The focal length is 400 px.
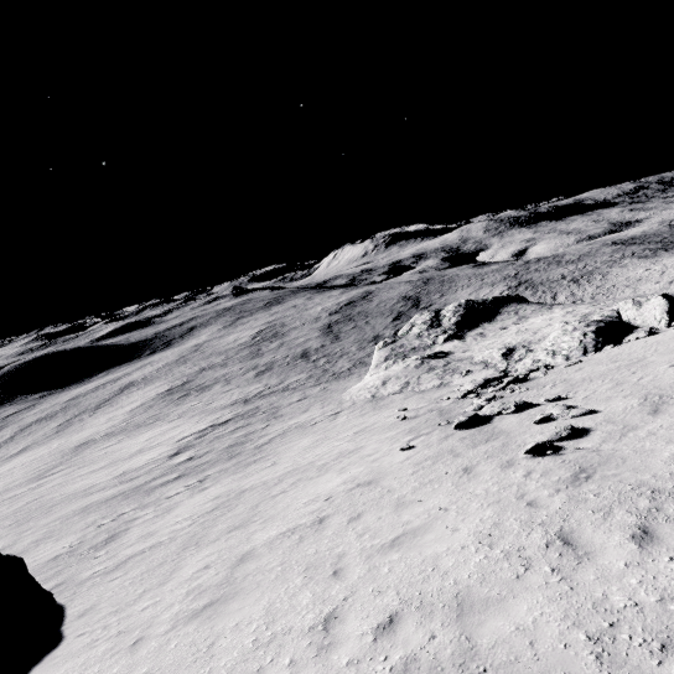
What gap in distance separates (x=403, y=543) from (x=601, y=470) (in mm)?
4468

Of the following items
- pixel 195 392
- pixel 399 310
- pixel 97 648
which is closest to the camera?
pixel 97 648

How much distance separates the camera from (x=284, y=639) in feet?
21.4

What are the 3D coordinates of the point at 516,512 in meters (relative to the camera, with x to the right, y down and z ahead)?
(3.52, 3.46, 8.17)

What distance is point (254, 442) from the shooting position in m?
25.3

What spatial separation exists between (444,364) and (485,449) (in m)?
19.5

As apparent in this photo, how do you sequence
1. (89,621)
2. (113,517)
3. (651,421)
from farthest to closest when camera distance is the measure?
(113,517) → (651,421) → (89,621)

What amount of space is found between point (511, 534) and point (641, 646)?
2.81 metres

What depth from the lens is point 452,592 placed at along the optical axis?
21.0 feet

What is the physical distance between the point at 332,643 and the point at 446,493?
485cm

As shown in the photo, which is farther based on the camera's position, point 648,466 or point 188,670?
point 648,466

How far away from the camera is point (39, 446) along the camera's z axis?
56.9m

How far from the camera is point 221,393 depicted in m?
52.6

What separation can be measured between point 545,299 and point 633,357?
146 feet

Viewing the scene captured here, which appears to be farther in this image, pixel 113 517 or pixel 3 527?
pixel 3 527

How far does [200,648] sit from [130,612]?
3.21 m

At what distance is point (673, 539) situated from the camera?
20.1ft

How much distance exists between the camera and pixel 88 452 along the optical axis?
131 ft

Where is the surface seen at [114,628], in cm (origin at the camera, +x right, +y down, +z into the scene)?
(-482, 631, 854)

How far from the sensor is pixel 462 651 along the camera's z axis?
17.2 feet

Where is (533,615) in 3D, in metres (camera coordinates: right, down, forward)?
(2.57, 3.67, 5.51)

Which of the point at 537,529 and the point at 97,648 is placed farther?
the point at 97,648

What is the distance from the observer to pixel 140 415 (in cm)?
5350
